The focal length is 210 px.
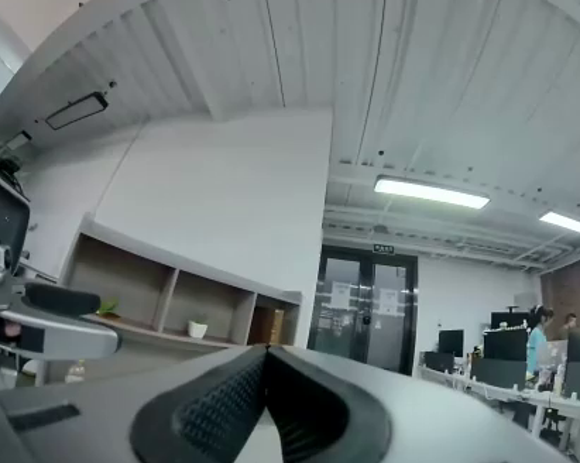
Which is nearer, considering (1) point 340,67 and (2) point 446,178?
(1) point 340,67

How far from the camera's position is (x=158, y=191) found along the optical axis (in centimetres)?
146.5

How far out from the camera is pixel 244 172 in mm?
1449

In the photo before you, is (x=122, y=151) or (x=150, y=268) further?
(x=122, y=151)

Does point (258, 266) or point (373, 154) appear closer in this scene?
point (258, 266)

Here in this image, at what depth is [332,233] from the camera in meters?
3.587

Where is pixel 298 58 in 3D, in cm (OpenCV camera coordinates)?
(8.4, -127.6, 134.1)

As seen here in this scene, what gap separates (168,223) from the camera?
132.6 centimetres

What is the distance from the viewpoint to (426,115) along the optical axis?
153.6 cm

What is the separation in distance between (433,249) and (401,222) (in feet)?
3.657

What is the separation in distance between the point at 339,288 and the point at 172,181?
309.4 cm

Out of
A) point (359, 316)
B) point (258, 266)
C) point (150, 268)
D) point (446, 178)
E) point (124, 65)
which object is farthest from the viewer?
point (359, 316)

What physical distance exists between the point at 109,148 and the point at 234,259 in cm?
214.2

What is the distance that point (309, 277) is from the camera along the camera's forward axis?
1.108 m

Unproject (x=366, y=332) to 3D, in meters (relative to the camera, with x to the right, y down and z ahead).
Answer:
(1.307, 1.680, 3.286)

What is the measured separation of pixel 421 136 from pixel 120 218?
2689 millimetres

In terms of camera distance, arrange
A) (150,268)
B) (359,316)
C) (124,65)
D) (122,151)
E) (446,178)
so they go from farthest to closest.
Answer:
(359,316) > (446,178) > (122,151) > (124,65) > (150,268)

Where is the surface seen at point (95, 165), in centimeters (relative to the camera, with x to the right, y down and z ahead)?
(-211.9, -76.1, 175.5)

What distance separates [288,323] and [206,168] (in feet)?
4.076

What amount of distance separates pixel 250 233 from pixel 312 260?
0.398 meters

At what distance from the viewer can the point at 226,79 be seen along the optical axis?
1534mm

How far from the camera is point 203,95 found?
1.471 m

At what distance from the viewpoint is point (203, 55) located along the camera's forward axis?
1.306m
